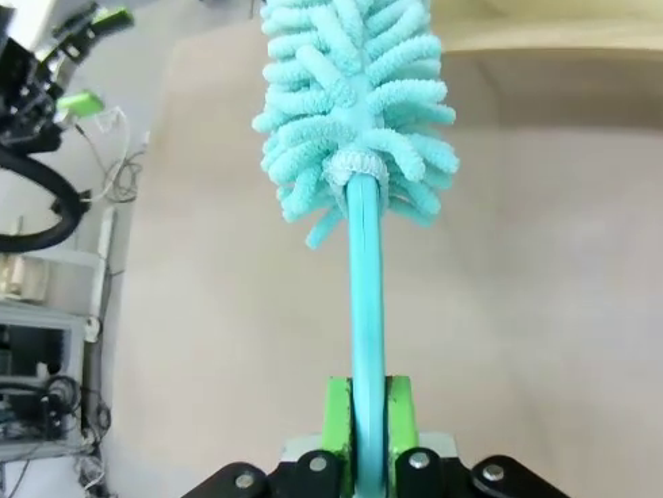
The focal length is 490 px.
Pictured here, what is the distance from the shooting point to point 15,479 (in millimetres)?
1517

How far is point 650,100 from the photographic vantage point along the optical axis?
375mm

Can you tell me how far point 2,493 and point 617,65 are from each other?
225.4 centimetres

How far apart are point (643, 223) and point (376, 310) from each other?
1.150 feet

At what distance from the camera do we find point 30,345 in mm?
1859

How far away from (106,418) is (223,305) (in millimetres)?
1635

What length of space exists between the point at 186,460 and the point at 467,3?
1.861 feet

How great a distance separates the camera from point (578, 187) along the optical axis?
399 mm

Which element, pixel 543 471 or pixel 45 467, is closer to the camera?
pixel 543 471

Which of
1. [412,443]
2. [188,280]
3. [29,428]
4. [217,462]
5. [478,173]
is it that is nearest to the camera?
[412,443]

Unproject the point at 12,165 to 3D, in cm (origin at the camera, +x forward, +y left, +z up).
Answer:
(36.8, 28.4, 7.6)

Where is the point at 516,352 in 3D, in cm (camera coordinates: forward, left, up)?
(40.3, -16.2, -9.0)

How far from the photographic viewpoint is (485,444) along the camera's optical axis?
400mm

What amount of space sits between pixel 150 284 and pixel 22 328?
5.890ft

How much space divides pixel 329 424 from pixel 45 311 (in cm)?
197.9

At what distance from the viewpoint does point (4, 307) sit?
1525 millimetres

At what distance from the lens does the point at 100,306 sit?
1902 millimetres

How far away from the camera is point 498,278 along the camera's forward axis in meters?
0.421

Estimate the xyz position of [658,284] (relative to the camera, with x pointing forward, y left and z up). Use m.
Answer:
(0.353, -0.279, -0.029)

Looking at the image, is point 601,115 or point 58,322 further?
point 58,322

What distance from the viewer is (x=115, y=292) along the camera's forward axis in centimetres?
188.7

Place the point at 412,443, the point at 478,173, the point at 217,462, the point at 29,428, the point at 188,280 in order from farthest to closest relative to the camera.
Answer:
the point at 29,428
the point at 188,280
the point at 217,462
the point at 478,173
the point at 412,443

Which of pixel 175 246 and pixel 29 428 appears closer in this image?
pixel 175 246
